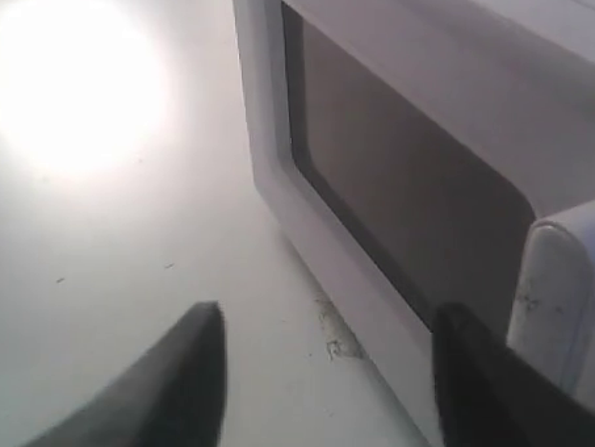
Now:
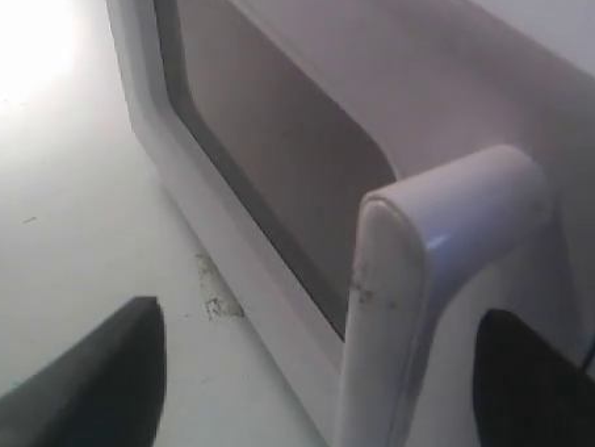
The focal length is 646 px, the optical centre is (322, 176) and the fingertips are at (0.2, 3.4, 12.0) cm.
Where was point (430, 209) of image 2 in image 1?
[590, 231]
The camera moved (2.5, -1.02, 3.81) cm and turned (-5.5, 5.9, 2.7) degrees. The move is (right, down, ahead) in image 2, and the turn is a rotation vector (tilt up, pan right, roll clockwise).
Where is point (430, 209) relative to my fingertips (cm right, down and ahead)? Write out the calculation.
Same point in image 1: (590, 231)
Lens distortion: small
With the camera's turn undone = (590, 231) rotated by (5.5, -5.9, -2.7) degrees = (515, 157)
Disparity in x = 515 − 430 = 85 px
Pixels from centre = 515 − 322 = 193 px
Depth = (focal length × move right − pixels from centre × move ahead) ÷ disparity = (646 × 2.5 − 193 × 3.81) ÷ 85 = (1615 − 735.33) ÷ 85 = 879.67 ÷ 85 = 10.3 cm
Right of the camera = (x − centre x) × depth ÷ focal length = (430 − 322) × 10.3 ÷ 646 = 1.7 cm
Down from the camera = (y − centre y) × depth ÷ focal length = (209 − 176) × 10.3 ÷ 646 = 0.5 cm
Offset = (right, down, depth) − fingertips = (1.7, 0.5, 10.3) − (0.2, 3.4, 12.0) = (1.5, -2.9, -1.7) cm
If I closed now, would that point be between the fingertips? no
